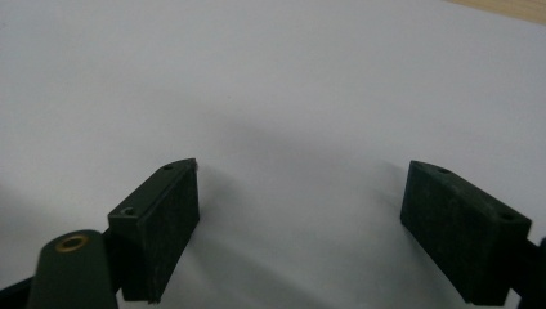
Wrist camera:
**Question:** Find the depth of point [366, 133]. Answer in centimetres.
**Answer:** 12 cm.

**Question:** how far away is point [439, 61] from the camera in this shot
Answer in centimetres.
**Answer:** 14 cm.

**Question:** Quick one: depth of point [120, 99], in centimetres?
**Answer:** 13 cm.

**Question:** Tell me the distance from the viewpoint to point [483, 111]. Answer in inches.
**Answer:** 5 in.

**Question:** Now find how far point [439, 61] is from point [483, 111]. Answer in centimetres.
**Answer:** 3 cm.

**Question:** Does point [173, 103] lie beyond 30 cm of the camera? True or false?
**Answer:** False.

